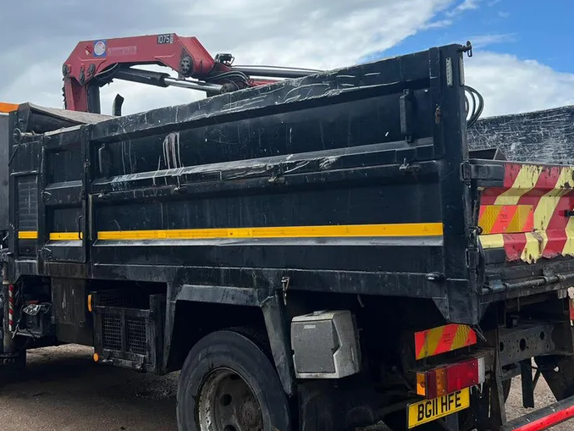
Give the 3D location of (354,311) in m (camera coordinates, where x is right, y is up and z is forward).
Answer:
(0.37, -0.52, 3.91)

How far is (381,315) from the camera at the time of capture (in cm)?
392

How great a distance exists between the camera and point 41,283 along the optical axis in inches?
250

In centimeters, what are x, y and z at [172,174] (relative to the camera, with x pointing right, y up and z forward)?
(-76, 27, 467)

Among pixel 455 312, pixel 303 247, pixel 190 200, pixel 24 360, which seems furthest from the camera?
pixel 24 360

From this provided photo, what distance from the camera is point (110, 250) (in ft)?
17.0

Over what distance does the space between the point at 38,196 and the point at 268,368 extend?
2.93 metres

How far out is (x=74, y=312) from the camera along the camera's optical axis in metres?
5.70

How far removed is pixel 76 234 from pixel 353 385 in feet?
8.74

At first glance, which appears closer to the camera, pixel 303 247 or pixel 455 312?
pixel 455 312

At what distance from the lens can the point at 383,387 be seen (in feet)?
13.5

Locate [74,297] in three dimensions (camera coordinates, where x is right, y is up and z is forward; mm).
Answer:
(-1698, -652, 5689)

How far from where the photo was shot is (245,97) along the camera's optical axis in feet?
13.9

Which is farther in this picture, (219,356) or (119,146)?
(119,146)

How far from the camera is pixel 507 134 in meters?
6.37

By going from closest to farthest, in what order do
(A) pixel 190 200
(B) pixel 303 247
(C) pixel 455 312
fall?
(C) pixel 455 312 → (B) pixel 303 247 → (A) pixel 190 200

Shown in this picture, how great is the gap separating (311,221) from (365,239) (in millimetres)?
372

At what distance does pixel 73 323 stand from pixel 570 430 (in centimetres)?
396

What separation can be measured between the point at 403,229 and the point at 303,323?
0.73m

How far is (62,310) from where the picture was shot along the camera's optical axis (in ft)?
19.2

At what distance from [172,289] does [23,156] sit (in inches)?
93.8

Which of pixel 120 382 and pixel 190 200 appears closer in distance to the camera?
pixel 190 200

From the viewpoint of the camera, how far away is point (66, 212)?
5.69 metres
